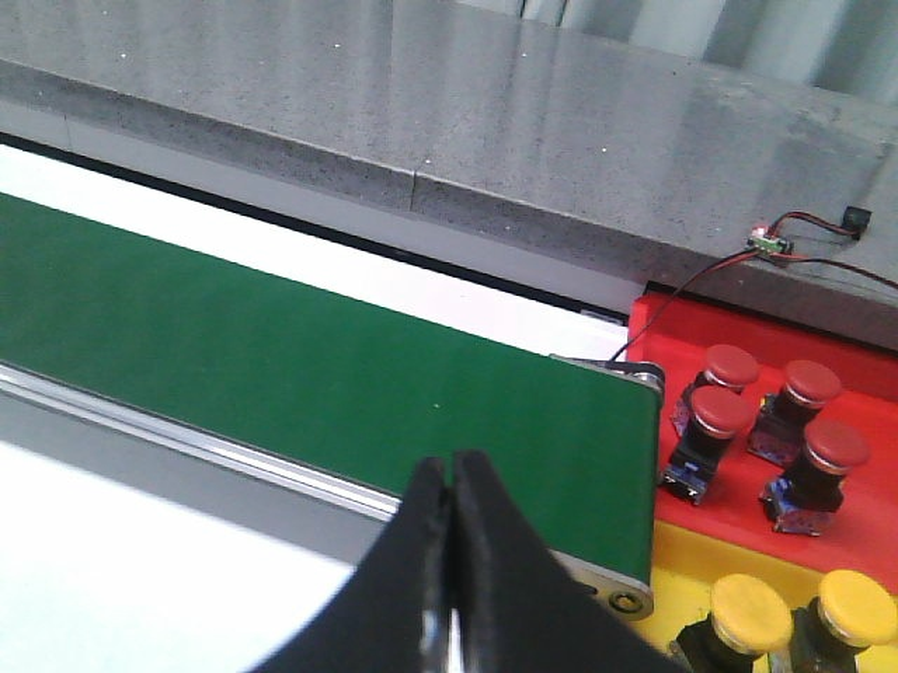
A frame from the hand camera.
Width-wise, the red button at <734, 368> comes in at 3.4 centimeters.
